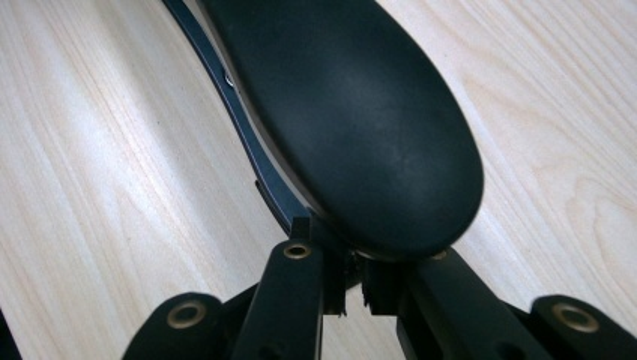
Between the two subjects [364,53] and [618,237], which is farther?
[618,237]

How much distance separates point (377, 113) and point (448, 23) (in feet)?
0.465

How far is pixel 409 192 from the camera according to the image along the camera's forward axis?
0.067 metres

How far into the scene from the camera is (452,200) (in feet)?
0.220

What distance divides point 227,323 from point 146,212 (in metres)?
0.110

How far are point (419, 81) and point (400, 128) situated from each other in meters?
0.014

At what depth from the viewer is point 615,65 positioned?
0.176m

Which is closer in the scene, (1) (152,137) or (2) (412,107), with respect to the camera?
(2) (412,107)

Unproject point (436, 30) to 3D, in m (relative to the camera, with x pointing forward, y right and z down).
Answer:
(0.178, 0.065, -0.082)

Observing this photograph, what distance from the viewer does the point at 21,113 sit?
6.32 inches

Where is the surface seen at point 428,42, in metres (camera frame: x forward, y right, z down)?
(0.176, 0.060, -0.074)

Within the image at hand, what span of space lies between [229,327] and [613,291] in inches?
7.03

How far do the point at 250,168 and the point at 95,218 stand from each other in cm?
7.5

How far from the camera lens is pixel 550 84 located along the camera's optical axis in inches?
6.79

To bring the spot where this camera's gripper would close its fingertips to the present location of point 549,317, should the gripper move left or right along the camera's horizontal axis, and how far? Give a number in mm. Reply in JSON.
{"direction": "right", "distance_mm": 32}

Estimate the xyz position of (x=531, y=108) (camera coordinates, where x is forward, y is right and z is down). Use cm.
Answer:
(16.9, 11.1, -3.7)

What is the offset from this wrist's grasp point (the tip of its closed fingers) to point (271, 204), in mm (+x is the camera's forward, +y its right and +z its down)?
(40, -31, 5)

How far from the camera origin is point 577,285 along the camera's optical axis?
15.0 centimetres

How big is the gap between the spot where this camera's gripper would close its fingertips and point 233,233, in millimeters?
64

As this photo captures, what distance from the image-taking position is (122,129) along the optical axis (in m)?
0.160

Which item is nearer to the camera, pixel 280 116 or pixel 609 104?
pixel 280 116

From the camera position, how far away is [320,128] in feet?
0.234

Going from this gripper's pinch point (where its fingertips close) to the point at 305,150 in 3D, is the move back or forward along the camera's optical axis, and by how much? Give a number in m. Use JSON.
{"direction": "back", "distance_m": 0.042}

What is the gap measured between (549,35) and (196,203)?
20.8 centimetres

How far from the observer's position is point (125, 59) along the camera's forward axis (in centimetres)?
16.8
